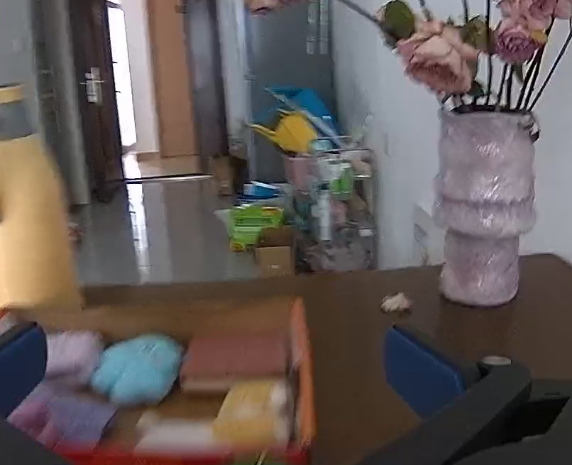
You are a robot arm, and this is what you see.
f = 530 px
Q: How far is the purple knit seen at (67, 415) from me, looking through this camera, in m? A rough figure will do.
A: 0.4 m.
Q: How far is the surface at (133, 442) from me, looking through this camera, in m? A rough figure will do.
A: 0.4 m.
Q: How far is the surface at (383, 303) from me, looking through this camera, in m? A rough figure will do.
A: 0.7 m.
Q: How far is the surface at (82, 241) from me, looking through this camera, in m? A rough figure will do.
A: 3.4 m.
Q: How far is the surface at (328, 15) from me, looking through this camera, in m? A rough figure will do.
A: 2.9 m.
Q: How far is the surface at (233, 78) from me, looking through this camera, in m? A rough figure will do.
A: 4.6 m.
